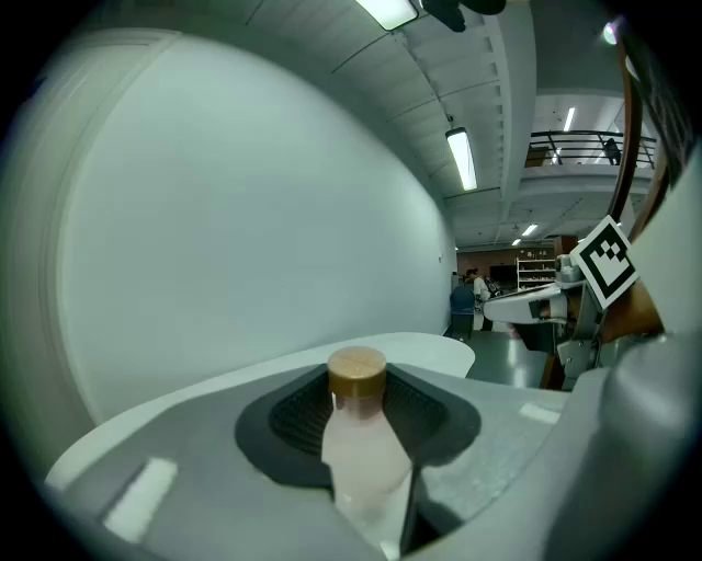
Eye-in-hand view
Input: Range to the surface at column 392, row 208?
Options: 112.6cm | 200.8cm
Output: 112.6cm
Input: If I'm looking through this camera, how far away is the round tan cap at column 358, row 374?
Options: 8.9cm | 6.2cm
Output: 8.9cm
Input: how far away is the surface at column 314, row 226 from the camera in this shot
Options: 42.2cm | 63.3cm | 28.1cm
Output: 63.3cm
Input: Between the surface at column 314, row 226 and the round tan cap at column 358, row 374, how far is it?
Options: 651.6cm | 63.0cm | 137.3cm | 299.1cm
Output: 63.0cm
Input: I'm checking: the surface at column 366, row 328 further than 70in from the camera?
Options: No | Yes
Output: No
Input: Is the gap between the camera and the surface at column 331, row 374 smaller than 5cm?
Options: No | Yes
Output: No
